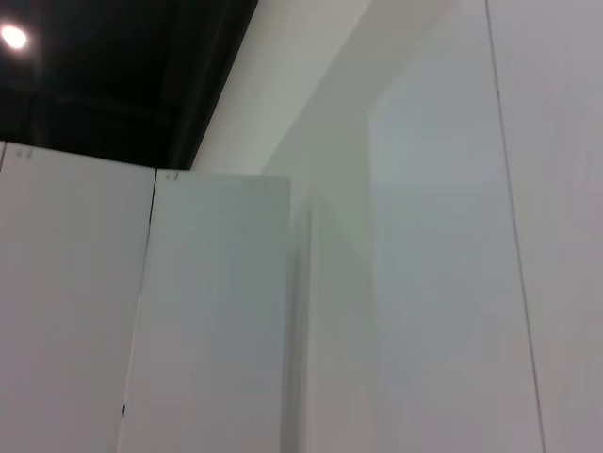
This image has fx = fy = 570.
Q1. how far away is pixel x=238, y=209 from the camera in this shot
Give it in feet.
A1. 4.7 feet.

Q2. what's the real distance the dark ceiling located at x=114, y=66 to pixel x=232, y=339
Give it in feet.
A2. 8.2 feet.

